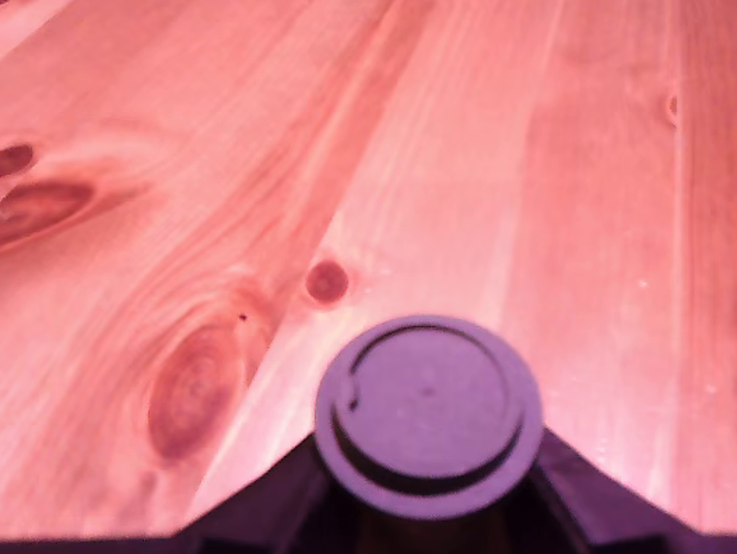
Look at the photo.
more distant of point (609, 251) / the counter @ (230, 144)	The counter @ (230, 144).
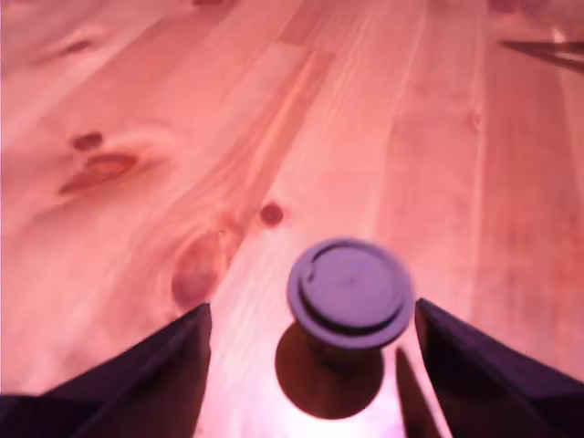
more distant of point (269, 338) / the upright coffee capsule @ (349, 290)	Point (269, 338).
